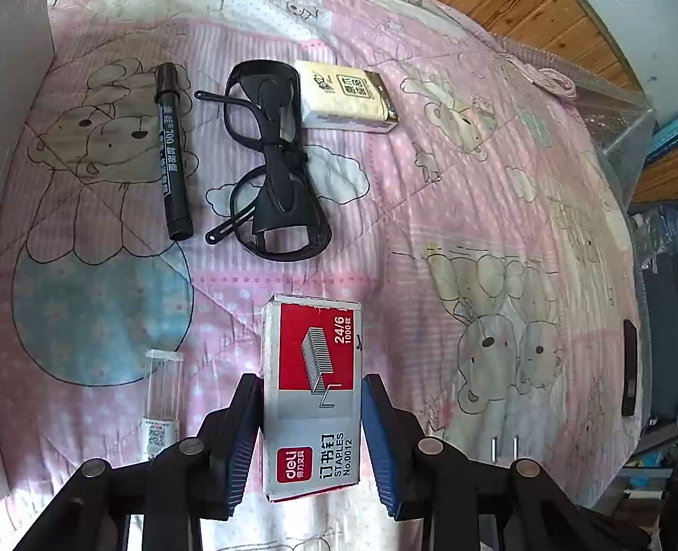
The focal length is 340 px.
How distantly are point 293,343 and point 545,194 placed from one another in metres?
0.408

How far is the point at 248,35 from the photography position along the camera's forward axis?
0.225 meters

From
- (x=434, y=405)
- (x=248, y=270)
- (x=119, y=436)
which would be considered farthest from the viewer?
(x=434, y=405)

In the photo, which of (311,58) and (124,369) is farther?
(311,58)

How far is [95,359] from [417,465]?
0.152m

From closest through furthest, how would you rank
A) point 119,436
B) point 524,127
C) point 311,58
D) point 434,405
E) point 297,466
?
1. point 297,466
2. point 119,436
3. point 434,405
4. point 311,58
5. point 524,127

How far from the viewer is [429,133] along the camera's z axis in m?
0.283

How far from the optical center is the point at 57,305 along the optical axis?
4.95 inches

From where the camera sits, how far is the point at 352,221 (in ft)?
0.704

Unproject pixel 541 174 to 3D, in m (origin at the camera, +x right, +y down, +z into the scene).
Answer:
(0.276, -0.139, 0.380)

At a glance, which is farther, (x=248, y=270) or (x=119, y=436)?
(x=248, y=270)

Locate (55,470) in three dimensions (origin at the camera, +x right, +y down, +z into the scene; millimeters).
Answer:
(-143, 98, 101)

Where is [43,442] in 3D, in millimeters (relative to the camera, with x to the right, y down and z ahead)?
(-149, 83, 103)

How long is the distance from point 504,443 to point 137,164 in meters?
0.340

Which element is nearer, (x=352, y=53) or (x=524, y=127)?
(x=352, y=53)

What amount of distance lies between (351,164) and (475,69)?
32.9cm

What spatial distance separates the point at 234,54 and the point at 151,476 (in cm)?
27.4

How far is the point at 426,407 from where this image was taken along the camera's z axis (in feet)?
0.678

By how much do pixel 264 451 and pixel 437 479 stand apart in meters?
0.059

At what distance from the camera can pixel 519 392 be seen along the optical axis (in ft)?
0.834

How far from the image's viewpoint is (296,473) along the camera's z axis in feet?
0.324

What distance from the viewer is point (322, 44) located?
25.3 centimetres

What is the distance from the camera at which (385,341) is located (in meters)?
0.203
